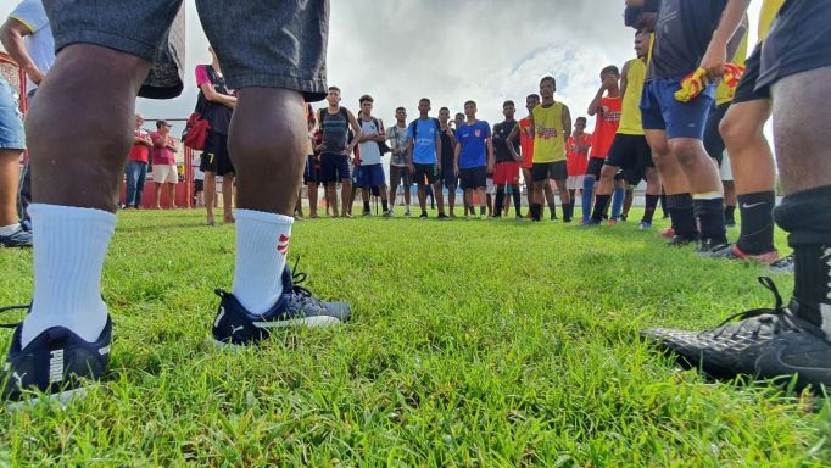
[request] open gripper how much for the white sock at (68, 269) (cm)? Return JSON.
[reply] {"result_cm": 10.6}
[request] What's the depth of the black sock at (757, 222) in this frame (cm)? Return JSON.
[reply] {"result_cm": 188.7}
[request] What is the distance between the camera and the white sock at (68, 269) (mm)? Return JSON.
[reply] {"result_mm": 829}
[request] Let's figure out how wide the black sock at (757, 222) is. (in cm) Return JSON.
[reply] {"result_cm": 11.1}
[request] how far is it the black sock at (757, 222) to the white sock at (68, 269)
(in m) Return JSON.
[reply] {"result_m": 2.091}
